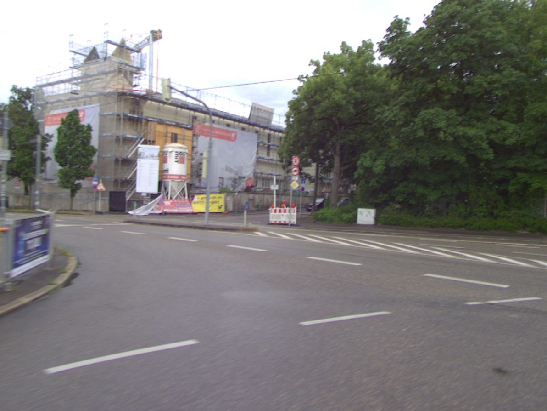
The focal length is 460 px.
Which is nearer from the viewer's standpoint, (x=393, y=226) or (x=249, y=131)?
(x=393, y=226)

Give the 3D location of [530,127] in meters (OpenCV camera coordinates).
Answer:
(12.98, -3.82, 25.14)

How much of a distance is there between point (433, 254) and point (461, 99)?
2251cm

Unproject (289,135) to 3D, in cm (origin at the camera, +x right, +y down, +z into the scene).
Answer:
(113, -511, 3531)

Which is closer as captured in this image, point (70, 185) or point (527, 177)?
point (527, 177)

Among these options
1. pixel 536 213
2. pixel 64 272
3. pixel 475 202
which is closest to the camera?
pixel 64 272

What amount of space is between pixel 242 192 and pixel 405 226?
24214 mm

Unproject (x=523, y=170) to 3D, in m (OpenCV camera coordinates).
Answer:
(12.98, -1.76, 25.82)

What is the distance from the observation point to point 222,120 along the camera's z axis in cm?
5629

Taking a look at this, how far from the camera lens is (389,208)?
1233 inches

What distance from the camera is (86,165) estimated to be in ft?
130

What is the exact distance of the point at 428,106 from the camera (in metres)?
28.3

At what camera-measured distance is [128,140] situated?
4491cm

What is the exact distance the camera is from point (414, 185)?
2989 cm

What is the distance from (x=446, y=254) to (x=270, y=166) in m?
53.2

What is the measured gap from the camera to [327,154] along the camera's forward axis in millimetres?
41494

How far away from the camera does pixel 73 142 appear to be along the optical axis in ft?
130

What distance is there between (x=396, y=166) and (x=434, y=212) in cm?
368

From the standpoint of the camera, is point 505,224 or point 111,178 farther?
point 111,178

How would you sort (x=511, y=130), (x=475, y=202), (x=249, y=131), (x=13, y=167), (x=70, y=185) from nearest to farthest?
(x=511, y=130) → (x=475, y=202) → (x=70, y=185) → (x=13, y=167) → (x=249, y=131)

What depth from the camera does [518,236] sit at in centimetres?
2304

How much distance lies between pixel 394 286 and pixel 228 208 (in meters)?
39.8

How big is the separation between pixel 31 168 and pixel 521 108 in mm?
42383
